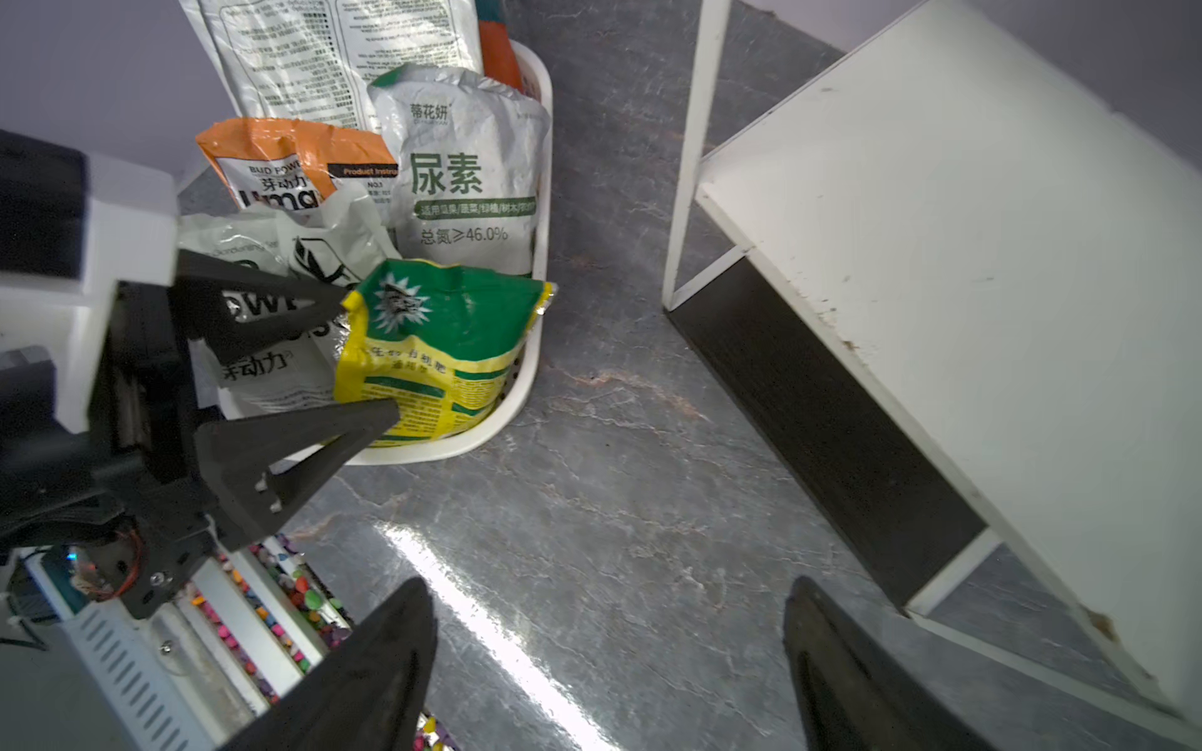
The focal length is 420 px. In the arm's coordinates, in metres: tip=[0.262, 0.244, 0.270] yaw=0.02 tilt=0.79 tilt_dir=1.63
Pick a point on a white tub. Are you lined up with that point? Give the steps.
White tub: pixel (453, 446)
Where the gripper would land if it went straight down: (621, 543)
Offset right in the picture ≈ -0.111 m
Offset up in the picture ≈ 0.059 m
Picture right, in the arm's axes = (cos(yaw), sin(yaw)) = (cos(0.02), sin(0.02)) = (1.000, 0.020)
Picture up, in the arm's axes = (-sin(yaw), cos(yaw)) = (-0.020, 1.000)
Move = offset right × picture right + offset up × picture up = -0.111 × (1.000, 0.020) + 0.059 × (-0.020, 1.000) = (-0.112, 0.057) m
Target = tip + move = (0.262, 0.244) + (-0.112, 0.057) = (0.150, 0.301) m
Length of the move = √((-0.112)² + 0.057²) = 0.126 m
Lined up (within 0.02 m)? 0.126 ≥ 0.02, so no
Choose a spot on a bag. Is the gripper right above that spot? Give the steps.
Bag: pixel (442, 345)
Where the gripper would land if it went straight down: (621, 543)
Offset right in the picture ≈ -0.096 m
Offset up in the picture ≈ 0.101 m
Picture right, in the arm's axes = (cos(yaw), sin(yaw)) = (cos(0.02), sin(0.02)) = (1.000, 0.020)
Picture up, in the arm's axes = (-sin(yaw), cos(yaw)) = (-0.020, 1.000)
Move = offset right × picture right + offset up × picture up = -0.096 × (1.000, 0.020) + 0.101 × (-0.020, 1.000) = (-0.098, 0.099) m
Target = tip + move = (0.262, 0.244) + (-0.098, 0.099) = (0.164, 0.343) m
Length of the move = √((-0.098)² + 0.099²) = 0.139 m
Lined up (within 0.02 m)? 0.139 ≥ 0.02, so no
